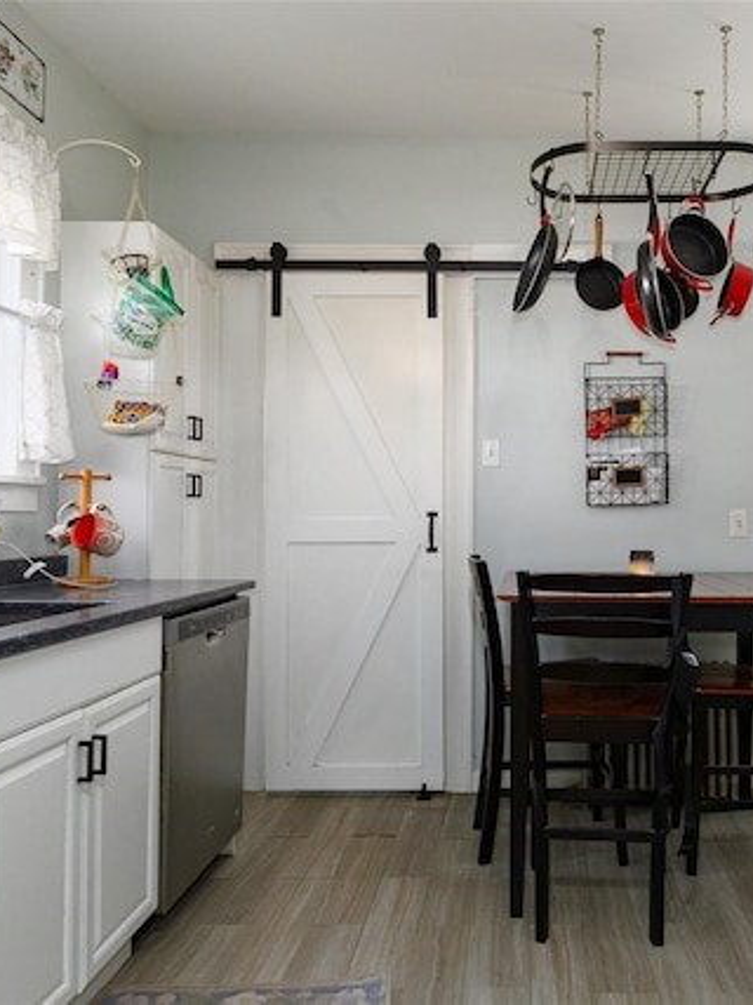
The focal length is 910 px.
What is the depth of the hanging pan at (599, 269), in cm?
319.5
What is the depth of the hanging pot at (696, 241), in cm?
284.0
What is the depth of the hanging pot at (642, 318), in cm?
287.9
